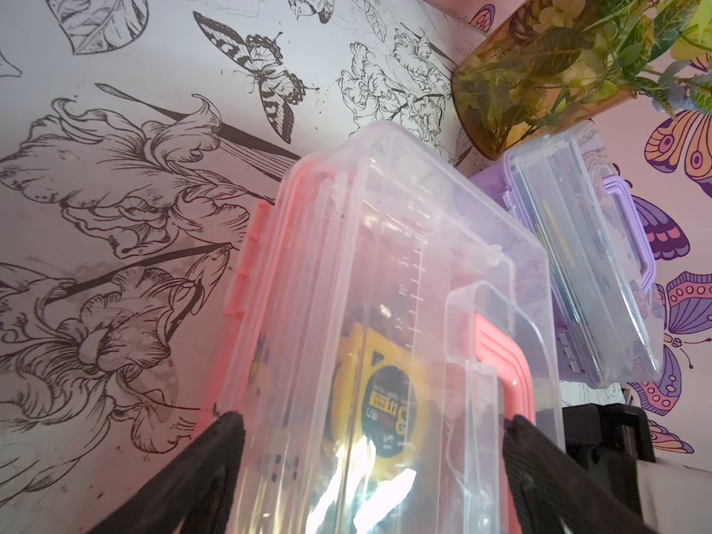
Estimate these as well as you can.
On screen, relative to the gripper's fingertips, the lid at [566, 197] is higher.
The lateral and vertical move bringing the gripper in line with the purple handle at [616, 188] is 27 cm right and 1 cm up.
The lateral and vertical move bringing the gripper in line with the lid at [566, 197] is 19 cm right and 1 cm up.
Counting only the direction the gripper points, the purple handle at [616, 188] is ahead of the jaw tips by 26 cm.
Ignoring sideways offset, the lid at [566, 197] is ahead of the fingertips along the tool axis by 23 cm.
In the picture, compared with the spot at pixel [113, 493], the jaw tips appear higher.
